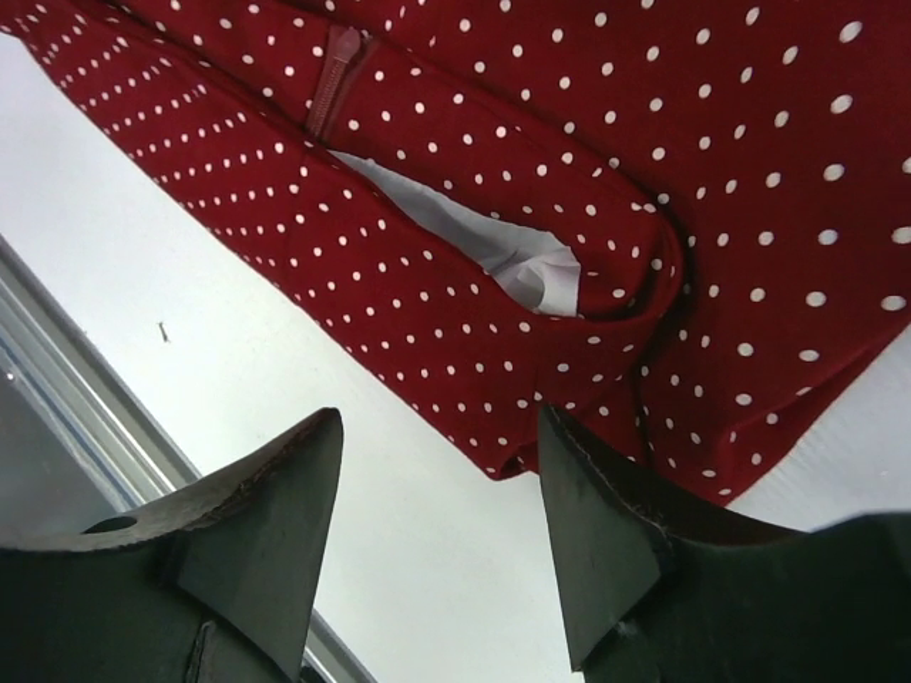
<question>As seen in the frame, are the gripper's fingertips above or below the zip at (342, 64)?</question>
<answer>Below.</answer>
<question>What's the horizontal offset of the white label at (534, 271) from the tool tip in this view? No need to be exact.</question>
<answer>3 cm right.</answer>
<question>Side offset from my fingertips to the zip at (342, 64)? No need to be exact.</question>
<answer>3 cm left.</answer>
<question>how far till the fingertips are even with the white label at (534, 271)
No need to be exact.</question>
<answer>Roughly 5 cm.</answer>
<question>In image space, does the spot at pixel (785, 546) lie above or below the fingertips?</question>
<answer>Below.</answer>
